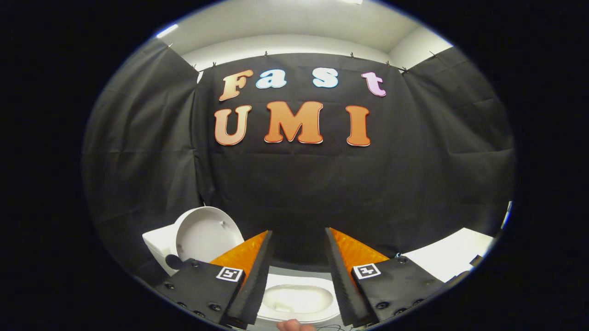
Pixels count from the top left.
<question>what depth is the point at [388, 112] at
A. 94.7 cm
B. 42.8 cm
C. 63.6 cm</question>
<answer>A. 94.7 cm</answer>
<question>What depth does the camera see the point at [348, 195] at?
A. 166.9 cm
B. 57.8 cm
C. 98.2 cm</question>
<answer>C. 98.2 cm</answer>
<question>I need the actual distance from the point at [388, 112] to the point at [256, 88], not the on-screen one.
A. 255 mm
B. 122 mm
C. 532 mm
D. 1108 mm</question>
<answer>D. 1108 mm</answer>
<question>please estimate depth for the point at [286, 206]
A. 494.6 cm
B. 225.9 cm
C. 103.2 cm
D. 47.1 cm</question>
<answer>C. 103.2 cm</answer>
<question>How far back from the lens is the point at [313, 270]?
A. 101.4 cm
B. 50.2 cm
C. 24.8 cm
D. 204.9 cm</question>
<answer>A. 101.4 cm</answer>
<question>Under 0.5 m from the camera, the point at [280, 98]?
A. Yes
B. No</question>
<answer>B. No</answer>
